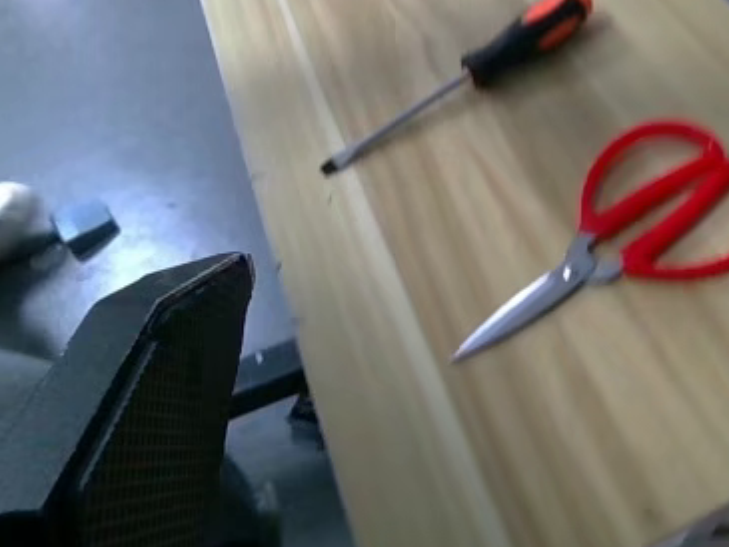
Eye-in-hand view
Q1. Point (270, 212) from point (470, 472), distance? Measure in cm. A rough figure will do.
A1. 17 cm

Q2. Looking at this photo, what's the depth of point (0, 234)? Measure in cm. A rough figure will do.
A2. 139 cm

Q3. Compare point (470, 472) with point (198, 498): which one is closer to the camera?
A3. point (198, 498)

Q4. Which of point (196, 342) and point (642, 258) is at the greater distance from the camera?
A4. point (642, 258)

